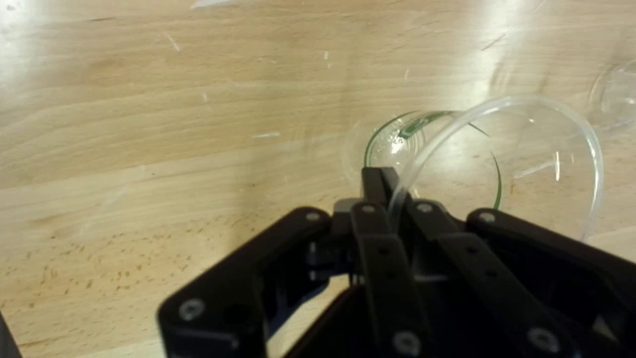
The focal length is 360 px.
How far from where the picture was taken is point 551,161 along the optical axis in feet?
0.942

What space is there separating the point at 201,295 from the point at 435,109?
8.55 inches

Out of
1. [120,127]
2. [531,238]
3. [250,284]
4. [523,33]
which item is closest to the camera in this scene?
[250,284]

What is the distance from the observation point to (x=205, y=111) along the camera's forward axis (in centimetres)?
23.0

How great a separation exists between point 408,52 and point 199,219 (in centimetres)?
17.9

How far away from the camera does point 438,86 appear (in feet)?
0.828

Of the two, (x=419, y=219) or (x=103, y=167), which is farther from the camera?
(x=103, y=167)

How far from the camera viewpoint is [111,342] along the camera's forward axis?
26.4 cm

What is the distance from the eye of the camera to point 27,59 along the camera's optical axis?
0.207 meters

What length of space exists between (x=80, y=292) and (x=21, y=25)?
170mm

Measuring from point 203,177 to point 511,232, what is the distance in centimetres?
18.8

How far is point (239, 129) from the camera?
0.776ft

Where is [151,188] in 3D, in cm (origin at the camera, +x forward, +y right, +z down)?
(23.8, -11.0, 0.5)

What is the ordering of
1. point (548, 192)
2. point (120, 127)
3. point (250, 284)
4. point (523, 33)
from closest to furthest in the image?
1. point (250, 284)
2. point (120, 127)
3. point (523, 33)
4. point (548, 192)

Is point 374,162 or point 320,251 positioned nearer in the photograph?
point 320,251

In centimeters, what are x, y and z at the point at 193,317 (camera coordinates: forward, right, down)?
(7.9, -2.7, 3.0)

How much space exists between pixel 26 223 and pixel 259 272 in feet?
0.724

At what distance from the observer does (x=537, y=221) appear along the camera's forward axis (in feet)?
0.992

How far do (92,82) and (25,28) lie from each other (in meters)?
0.041

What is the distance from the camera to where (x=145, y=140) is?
230 mm

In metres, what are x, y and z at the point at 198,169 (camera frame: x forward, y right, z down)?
(0.239, -0.079, -0.007)

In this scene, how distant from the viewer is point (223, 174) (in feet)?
0.796

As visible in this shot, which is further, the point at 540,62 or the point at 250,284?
the point at 540,62
